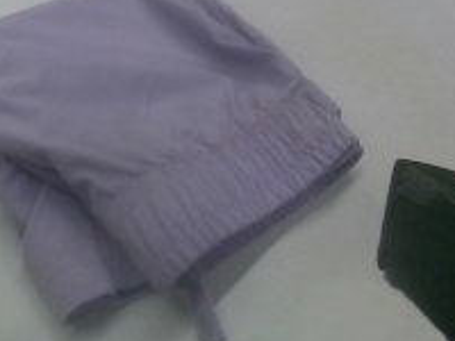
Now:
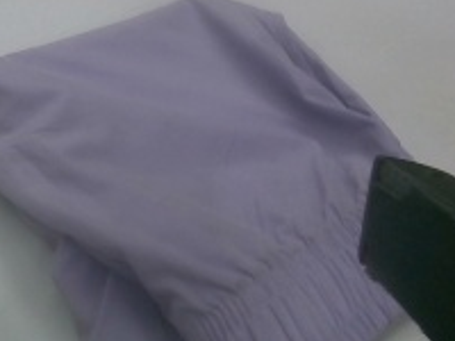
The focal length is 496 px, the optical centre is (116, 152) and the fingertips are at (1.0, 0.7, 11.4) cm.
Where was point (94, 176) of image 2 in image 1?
[27, 106]
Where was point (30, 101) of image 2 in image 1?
out of view
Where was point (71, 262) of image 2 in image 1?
[11, 177]
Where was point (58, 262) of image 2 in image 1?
out of view
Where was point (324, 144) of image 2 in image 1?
[235, 78]
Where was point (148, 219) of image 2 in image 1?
[69, 131]
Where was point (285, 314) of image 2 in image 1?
[182, 192]
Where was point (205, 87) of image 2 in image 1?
[134, 42]
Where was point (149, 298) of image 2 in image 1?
[75, 198]
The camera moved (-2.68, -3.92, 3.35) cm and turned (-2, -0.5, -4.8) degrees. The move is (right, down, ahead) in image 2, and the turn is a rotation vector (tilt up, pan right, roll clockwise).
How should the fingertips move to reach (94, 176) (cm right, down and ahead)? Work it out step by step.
Match in image 1: (27, 106)
Lens distortion: small
Without the rotation = (27, 106) rotated by (2, 0.5, 4.8) degrees = (36, 81)
Shift in y = 81 - 176 = -95 px
Pixels from centre = 81 - 152 = -71 px
Depth = (focal length * move down - pixels from centre * move ahead) / shift = (496 * (-3.92) - (-71) * 3.35) / (-95) = (-1944.32 - (-237.85)) / (-95) = -1706.47 / (-95) = 18.0 cm
Right of the camera = (x - centre x) * depth / focal length = (94 - 116) * 18.0 / 496 = -0.8 cm
Down from the camera = (y - centre y) * depth / focal length = (176 - 152) * 18.0 / 496 = 0.9 cm
From the fingertips = (right, down, depth) - fingertips = (-0.8, 0.9, 18.0) - (1.0, 0.7, 11.4) = (-1.8, 0.2, 6.6) cm
Between the fingers? no
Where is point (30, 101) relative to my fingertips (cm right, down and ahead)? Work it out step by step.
Match in image 1: out of view, so can't triangulate
Depth: about 20.5 cm
Right of the camera = (x - centre x) * depth / focal length = (30 - 116) * 20.5 / 496 = -3.6 cm
Down from the camera = (y - centre y) * depth / focal length = (101 - 152) * 20.5 / 496 = -2.1 cm
From the fingertips = (right, down, depth) - fingertips = (-3.6, -2.1, 20.5) - (1.0, 0.7, 11.4) = (-4.6, -2.8, 9.1) cm
Between the fingers? no
